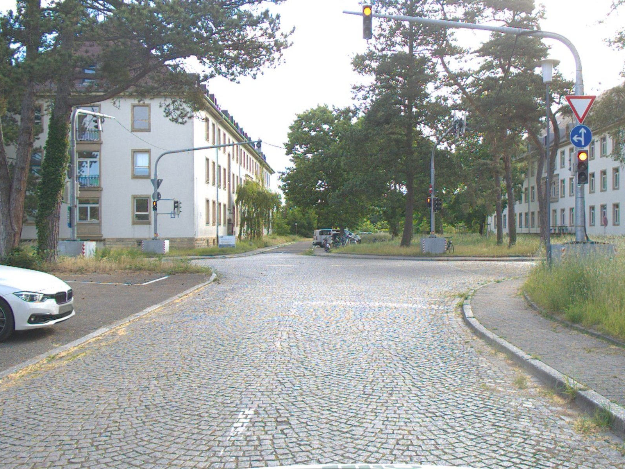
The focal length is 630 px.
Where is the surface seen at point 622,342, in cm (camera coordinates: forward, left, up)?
(789, -395, -131)

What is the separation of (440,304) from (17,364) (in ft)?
28.8

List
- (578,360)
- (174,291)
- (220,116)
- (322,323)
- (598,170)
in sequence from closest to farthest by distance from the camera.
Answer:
(578,360) < (322,323) < (174,291) < (220,116) < (598,170)

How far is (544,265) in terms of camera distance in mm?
15356

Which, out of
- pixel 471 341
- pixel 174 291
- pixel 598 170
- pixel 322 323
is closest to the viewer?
pixel 471 341

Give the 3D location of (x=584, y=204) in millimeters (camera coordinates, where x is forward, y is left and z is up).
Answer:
(71316, -31318, 3291)

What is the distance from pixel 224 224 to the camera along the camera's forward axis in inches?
2504

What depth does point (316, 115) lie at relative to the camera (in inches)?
2313

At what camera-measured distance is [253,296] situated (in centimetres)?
1554

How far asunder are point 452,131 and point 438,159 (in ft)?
8.92

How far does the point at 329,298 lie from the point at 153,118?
39406 millimetres

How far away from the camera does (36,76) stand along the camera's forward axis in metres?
18.2

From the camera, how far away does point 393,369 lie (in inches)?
280

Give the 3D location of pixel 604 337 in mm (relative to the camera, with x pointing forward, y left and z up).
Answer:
(8357, -3934, -1318)

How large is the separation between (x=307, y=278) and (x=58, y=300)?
11.6 meters

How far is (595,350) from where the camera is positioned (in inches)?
303

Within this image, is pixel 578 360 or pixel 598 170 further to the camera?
pixel 598 170

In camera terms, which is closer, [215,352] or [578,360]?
[578,360]

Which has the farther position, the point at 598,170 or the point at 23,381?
the point at 598,170

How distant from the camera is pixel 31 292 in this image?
9.30m

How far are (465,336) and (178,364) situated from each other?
4518 millimetres

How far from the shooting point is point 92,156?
5477cm

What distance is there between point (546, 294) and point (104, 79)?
14376 millimetres
